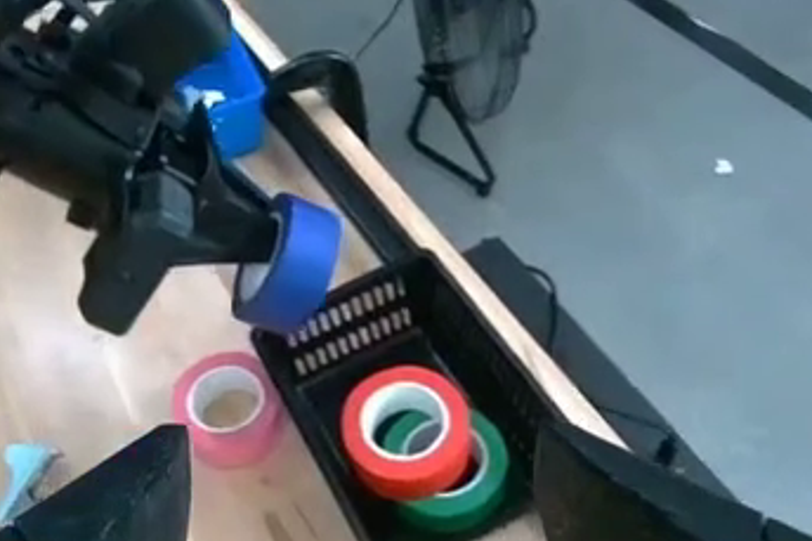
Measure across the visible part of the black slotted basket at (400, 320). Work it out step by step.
Actual span ≈ 15.0 cm
Opposite edges: (351, 281), (487, 533)
Apparent span = √((487 − 351)² + (533 − 281)²) = 286 px
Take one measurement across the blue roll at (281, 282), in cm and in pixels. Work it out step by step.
Actual span ≈ 5.8 cm
Opposite edges: (264, 327), (313, 204)
Apparent span = √((313 − 264)² + (327 − 204)²) = 132 px
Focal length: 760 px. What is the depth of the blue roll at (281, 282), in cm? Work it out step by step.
Distance = focal length × actual span / apparent span = 760 × 5.8 / 132 = 33.4 cm
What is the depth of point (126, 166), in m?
0.295
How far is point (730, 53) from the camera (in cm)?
185.3
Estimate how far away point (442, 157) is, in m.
1.750
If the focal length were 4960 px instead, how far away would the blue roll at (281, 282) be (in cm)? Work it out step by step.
Distance = focal length × actual span / apparent span = 4960 × 5.8 / 132 = 217.9 cm
